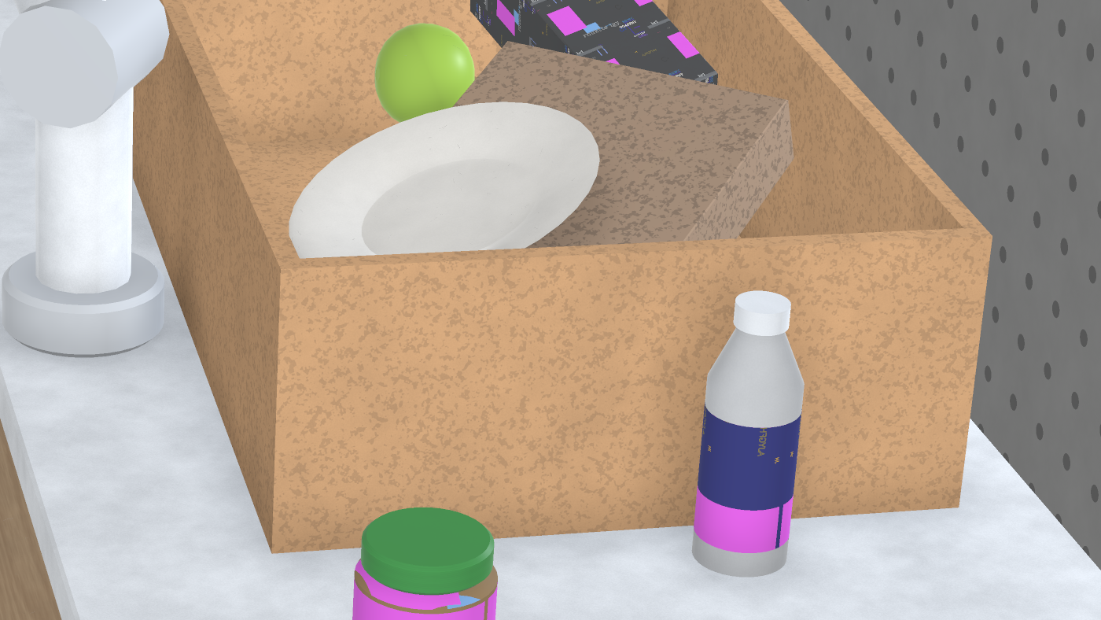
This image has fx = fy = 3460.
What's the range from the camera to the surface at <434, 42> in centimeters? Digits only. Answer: 229
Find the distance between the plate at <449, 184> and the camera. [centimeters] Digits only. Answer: 202
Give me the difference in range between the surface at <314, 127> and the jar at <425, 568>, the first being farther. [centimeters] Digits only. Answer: 86
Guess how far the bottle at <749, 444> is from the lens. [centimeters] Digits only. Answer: 186
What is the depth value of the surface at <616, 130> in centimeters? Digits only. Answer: 206
